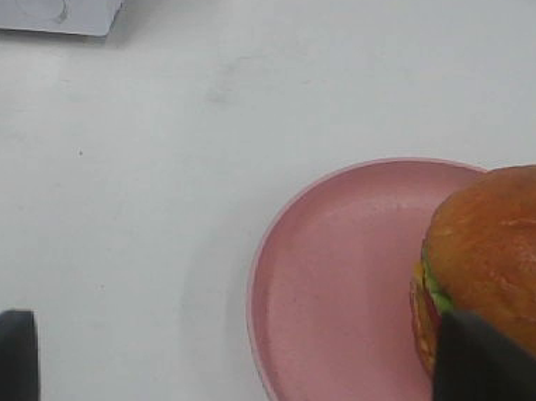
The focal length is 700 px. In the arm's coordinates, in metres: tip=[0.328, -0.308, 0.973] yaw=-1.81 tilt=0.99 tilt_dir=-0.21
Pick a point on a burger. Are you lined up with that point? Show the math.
Burger: at (535, 248)
Spot straight below the gripper: below the image
Error right in the image ≈ 0.125 m
Error up in the image ≈ 0.106 m
Image right, in the arm's axes = (cos(yaw), sin(yaw)) = (cos(-1.81), sin(-1.81)) = (-0.237, -0.972)
Image up, in the arm's axes = (-sin(yaw), cos(yaw)) = (0.972, -0.237)
Move = error right × image right + error up × image up = 0.125 × (-0.237, -0.972) + 0.106 × (0.972, -0.237) = (0.073, -0.147) m
Goal = tip + move = (0.328, -0.308) + (0.073, -0.147) = (0.401, -0.455) m
Distance to move = √(0.073² + (-0.147)²) = 0.164 m
Lined up (within 0.02 m)? 0.164 ≥ 0.02, so no
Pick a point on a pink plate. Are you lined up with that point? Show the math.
Pink plate: at (347, 384)
Spot straight below the gripper: below the image
Error right in the image ≈ 0.051 m
Error up in the image ≈ 0.078 m
Image right, in the arm's axes = (cos(yaw), sin(yaw)) = (cos(-1.81), sin(-1.81)) = (-0.237, -0.972)
Image up, in the arm's axes = (-sin(yaw), cos(yaw)) = (0.972, -0.237)
Move = error right × image right + error up × image up = 0.051 × (-0.237, -0.972) + 0.078 × (0.972, -0.237) = (0.064, -0.068) m
Goal = tip + move = (0.328, -0.308) + (0.064, -0.068) = (0.392, -0.376) m
Distance to move = √(0.064² + (-0.068)²) = 0.093 m
Lined up (within 0.02 m)? 0.093 ≥ 0.02, so no
